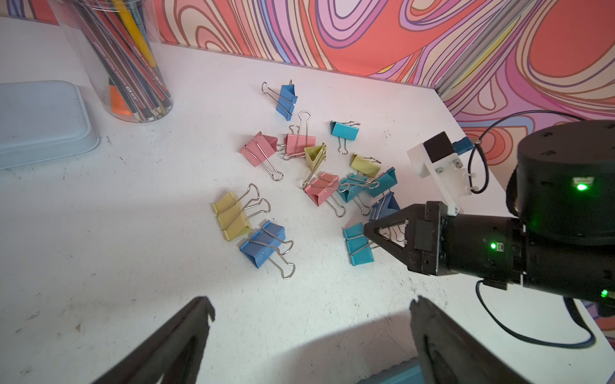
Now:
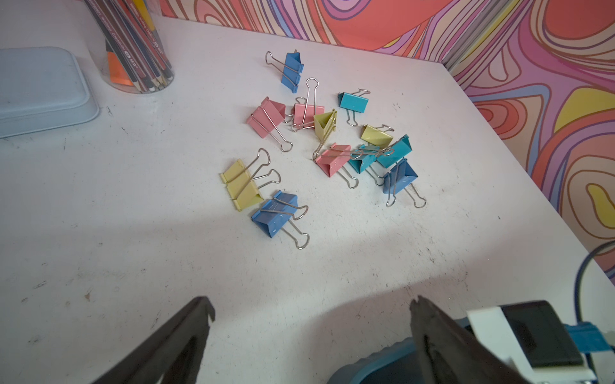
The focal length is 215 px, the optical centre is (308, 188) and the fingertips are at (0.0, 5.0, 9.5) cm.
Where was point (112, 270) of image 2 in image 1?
[104, 301]
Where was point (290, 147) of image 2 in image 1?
[280, 176]
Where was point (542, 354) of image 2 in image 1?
out of view
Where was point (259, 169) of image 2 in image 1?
[249, 202]
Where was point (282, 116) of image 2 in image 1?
[273, 148]
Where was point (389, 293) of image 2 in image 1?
[370, 324]
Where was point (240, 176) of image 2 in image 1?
[231, 208]
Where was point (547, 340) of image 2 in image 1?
out of view
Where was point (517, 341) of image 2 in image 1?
out of view
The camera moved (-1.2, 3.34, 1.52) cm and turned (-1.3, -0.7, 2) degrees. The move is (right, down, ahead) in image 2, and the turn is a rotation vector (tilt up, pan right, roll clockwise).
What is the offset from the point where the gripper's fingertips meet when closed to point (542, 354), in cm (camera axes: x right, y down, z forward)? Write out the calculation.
Same point in image 1: out of view, so can't triangulate
Estimated depth ≈ 12.1 cm
Right of the camera ≈ 13.2 cm
Down from the camera ≈ 8.8 cm
Offset = (right, down, depth) − fingertips = (13.2, 8.8, 12.1) − (0.0, 5.0, 9.5) = (13.2, 3.8, 2.6) cm
Would closing now pinch that exact spot? no
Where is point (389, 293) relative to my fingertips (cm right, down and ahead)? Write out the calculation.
Same point in image 1: (370, 324)
Lens distortion: small, but non-square pixels can throw off triangulation
Estimated depth ≈ 26.7 cm
Right of the camera ≈ 10.1 cm
Down from the camera ≈ 12.3 cm
Offset = (right, down, depth) − fingertips = (10.1, 12.3, 26.7) − (0.0, 5.0, 9.5) = (10.1, 7.3, 17.2) cm
Would closing now pinch that exact spot? no
